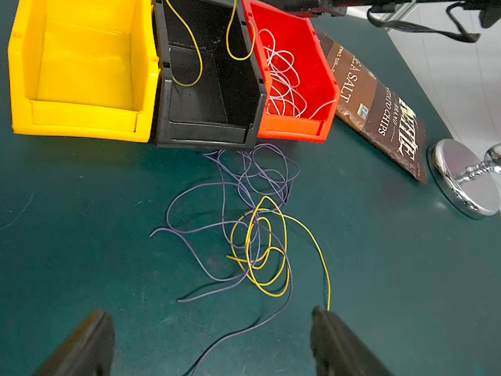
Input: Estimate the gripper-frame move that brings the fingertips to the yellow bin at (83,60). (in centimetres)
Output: 15.1cm left, then 2.9cm up, then 29.7cm forward
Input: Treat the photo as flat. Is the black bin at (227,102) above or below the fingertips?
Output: above
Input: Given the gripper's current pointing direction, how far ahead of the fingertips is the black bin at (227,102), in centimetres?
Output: approximately 32.2cm
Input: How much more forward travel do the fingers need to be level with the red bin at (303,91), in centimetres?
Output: approximately 37.6cm
